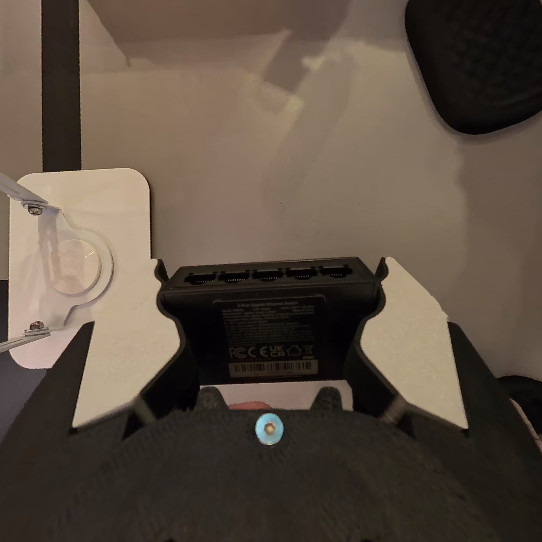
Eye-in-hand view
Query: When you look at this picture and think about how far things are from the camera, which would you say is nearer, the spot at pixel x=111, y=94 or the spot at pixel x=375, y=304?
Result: spot at pixel x=375, y=304
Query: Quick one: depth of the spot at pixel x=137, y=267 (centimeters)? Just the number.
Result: 26
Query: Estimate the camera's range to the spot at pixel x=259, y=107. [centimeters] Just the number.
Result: 27
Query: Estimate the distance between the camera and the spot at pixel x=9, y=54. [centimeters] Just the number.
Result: 28
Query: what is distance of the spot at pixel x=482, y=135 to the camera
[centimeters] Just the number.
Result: 25
